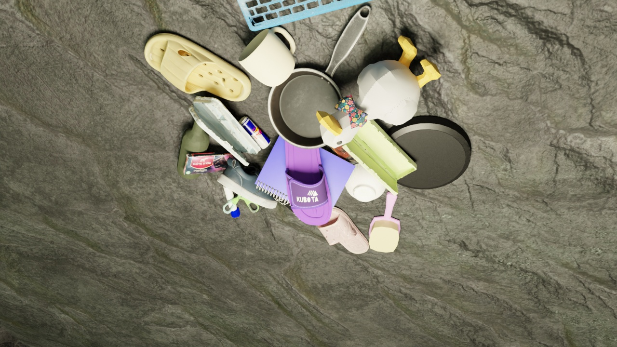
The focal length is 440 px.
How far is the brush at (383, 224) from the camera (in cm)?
129.0
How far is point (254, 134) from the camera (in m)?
1.127
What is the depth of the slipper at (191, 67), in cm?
102.1
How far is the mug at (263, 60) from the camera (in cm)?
95.4
